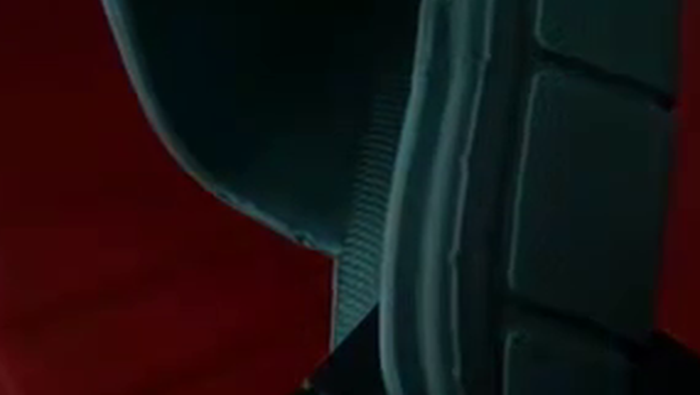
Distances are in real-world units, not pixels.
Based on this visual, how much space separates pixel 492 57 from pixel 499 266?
21 millimetres

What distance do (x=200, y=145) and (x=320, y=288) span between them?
9.9 centimetres

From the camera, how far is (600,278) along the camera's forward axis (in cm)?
7.7

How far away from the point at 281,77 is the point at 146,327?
9.7 centimetres

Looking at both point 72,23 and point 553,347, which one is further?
point 72,23

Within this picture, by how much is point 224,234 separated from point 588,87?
174 millimetres

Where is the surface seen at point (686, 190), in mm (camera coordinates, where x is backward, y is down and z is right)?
(-243, -2, 106)

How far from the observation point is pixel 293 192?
6.18 inches

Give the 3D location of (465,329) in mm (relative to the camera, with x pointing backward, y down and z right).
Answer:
(-73, 12, 11)

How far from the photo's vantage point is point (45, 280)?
21.8 cm

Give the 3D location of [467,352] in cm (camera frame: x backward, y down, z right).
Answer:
(-7.2, 1.4, 1.1)

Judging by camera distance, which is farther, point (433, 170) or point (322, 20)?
point (322, 20)

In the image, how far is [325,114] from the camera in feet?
0.518

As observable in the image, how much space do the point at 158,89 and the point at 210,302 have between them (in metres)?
0.098

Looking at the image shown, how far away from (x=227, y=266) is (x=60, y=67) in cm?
7.3

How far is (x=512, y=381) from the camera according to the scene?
7.2 centimetres

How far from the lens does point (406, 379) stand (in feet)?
0.242

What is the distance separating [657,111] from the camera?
8.1cm

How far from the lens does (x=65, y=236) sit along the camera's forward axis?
0.737 ft

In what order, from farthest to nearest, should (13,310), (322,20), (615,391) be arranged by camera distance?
(13,310)
(322,20)
(615,391)

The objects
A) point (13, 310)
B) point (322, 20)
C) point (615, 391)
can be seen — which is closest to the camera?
point (615, 391)

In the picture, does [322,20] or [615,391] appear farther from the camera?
[322,20]

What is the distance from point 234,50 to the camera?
15.0 centimetres
